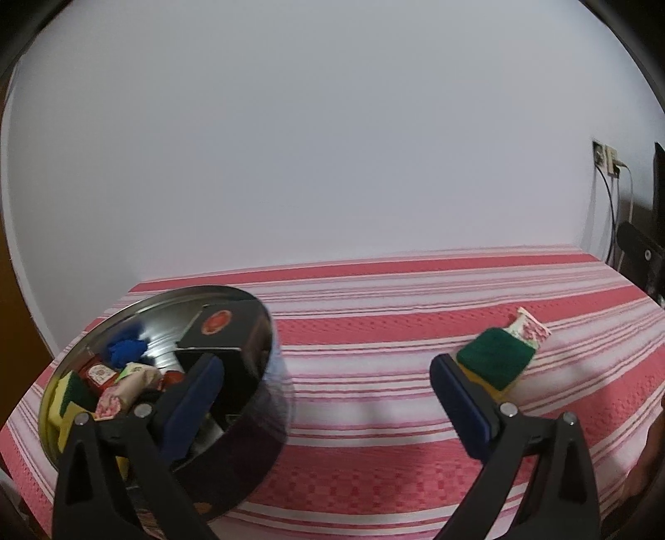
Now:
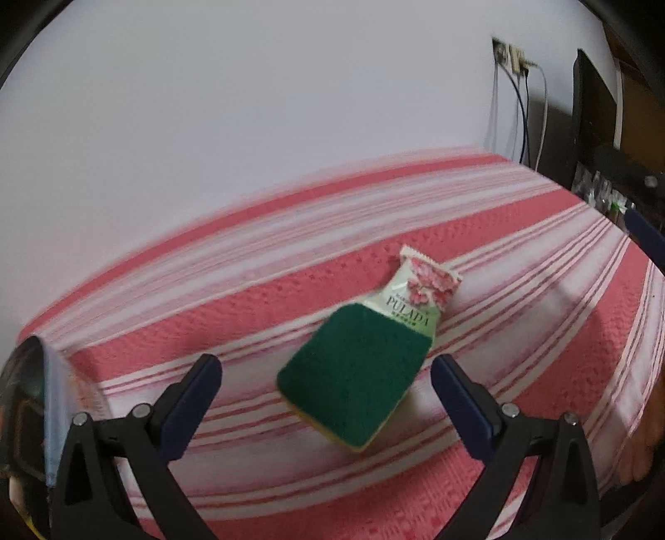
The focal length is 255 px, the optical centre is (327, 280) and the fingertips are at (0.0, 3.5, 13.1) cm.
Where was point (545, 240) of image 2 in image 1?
[610, 320]
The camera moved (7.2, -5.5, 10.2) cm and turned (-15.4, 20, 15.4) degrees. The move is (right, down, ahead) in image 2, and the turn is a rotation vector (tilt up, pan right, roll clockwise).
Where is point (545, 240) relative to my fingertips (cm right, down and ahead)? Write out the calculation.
Same point in image 1: (610, 320)
Lens distortion: too large to triangulate
Depth by eye ≈ 19.1 cm
Right of the camera ≈ 22.7 cm
Down from the camera ≈ -4.2 cm
From the fingertips = (right, down, depth) - fingertips = (22.7, -4.2, 19.1) - (0.0, 3.5, 13.1) = (22.7, -7.7, 6.0) cm
Between the fingers? no
